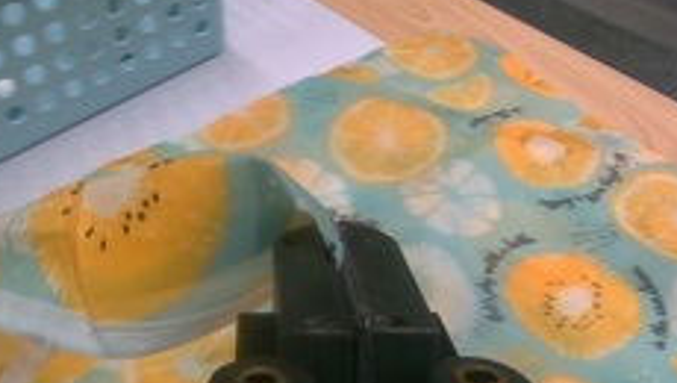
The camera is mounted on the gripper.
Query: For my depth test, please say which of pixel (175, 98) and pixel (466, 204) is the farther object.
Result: Pixel (175, 98)
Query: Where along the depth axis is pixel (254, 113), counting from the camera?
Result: 30.5 cm
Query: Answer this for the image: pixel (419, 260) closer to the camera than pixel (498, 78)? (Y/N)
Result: Y
